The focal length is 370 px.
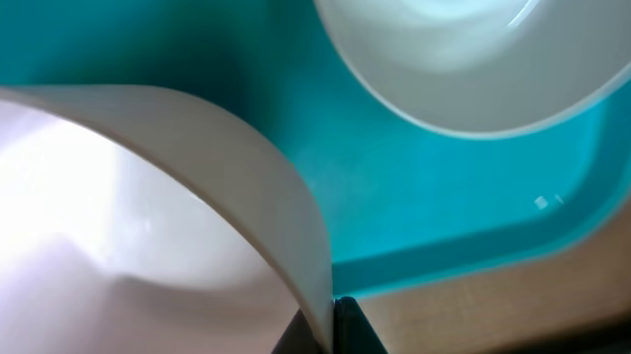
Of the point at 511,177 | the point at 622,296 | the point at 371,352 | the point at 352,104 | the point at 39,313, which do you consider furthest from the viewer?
the point at 622,296

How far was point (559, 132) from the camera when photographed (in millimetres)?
176

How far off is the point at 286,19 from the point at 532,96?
0.094 meters

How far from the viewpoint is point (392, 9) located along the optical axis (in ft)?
0.449

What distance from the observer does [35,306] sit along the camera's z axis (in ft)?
0.394

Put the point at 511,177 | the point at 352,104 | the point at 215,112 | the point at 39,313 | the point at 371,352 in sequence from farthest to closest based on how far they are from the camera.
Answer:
the point at 511,177
the point at 352,104
the point at 39,313
the point at 215,112
the point at 371,352

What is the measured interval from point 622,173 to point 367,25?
15.2cm

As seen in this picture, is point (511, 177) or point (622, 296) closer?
point (511, 177)

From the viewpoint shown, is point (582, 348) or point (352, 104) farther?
point (582, 348)

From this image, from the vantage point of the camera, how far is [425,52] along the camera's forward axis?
0.141 m

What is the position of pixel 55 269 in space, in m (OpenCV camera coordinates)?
(-0.089, 0.032, 0.127)

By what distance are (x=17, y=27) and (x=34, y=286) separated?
0.289 feet

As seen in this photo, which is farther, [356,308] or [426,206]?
[426,206]

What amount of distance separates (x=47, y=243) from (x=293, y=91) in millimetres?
103

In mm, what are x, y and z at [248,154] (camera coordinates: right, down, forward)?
(-16, -5, 87)

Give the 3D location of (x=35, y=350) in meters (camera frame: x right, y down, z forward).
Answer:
(-0.088, 0.054, 0.116)

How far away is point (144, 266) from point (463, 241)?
0.516 feet

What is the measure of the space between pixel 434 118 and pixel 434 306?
151 millimetres

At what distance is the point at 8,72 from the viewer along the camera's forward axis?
0.135 meters

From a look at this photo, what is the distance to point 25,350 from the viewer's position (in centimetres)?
11.5

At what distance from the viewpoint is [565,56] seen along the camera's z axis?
0.127 metres

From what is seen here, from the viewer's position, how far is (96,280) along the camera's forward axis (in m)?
0.137

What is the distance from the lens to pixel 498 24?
0.142 meters
